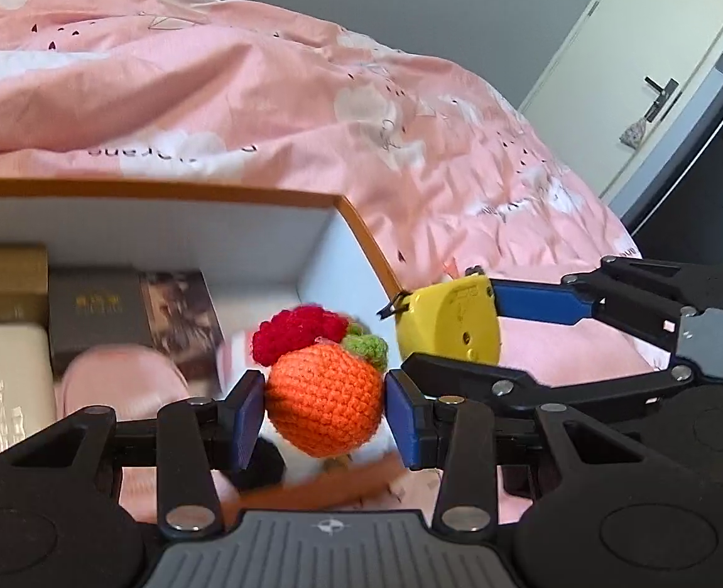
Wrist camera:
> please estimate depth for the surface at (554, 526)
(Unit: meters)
0.058 m
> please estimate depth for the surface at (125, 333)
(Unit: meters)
0.297 m
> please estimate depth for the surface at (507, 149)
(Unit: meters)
1.036 m
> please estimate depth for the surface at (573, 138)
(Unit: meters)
2.240 m
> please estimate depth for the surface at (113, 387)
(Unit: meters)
0.244 m
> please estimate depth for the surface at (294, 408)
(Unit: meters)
0.138 m
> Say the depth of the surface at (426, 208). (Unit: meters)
0.675 m
